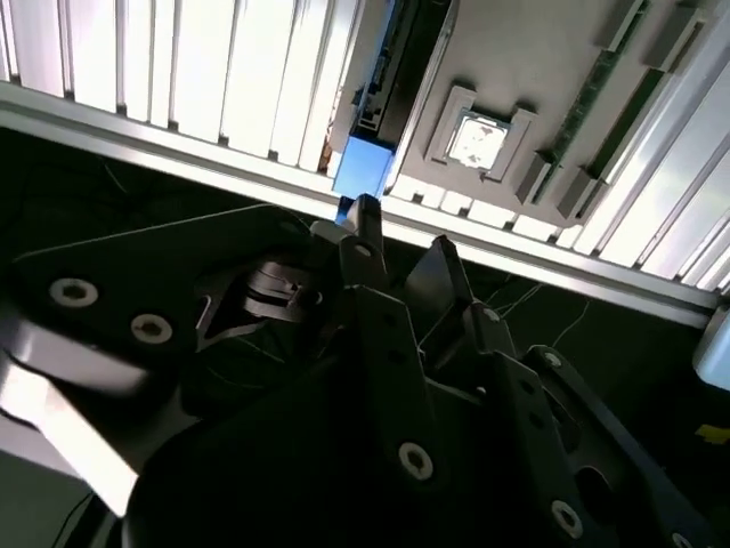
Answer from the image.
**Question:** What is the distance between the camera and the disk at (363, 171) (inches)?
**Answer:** about 7.5 inches

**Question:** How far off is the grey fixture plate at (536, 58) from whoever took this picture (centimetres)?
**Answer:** about 29.6 centimetres

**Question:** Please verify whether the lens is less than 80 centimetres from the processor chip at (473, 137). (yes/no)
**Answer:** yes

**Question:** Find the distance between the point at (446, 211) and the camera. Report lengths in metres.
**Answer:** about 0.368 metres

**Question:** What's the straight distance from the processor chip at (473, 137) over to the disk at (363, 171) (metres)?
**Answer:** about 0.156 metres

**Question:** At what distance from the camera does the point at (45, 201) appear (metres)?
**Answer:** about 1.316 metres

